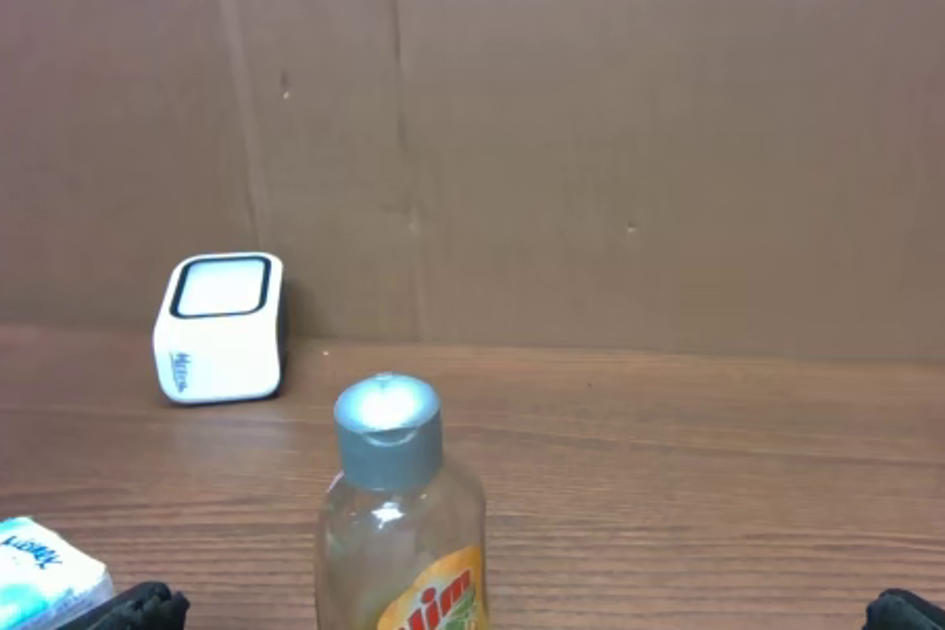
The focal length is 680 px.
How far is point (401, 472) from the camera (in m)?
0.20
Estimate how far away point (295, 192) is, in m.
0.60
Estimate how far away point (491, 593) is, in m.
0.35
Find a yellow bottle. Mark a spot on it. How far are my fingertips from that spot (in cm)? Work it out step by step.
Where the fingertips would meet: at (539, 620), depth ≈ 9.5 cm
Yellow bottle: at (403, 572), depth ≈ 20.5 cm
Ahead = object depth - fingertip depth = 20.5 - 9.5 = 11.0 cm
Right of the fingertips ≈ -4.1 cm
Down from the fingertips ≈ 2.6 cm
Distance = sqrt(ahead^2 + right^2 + down^2) = sqrt(11.0^2 + (-4.1)^2 + 2.6^2) = 12.0 cm
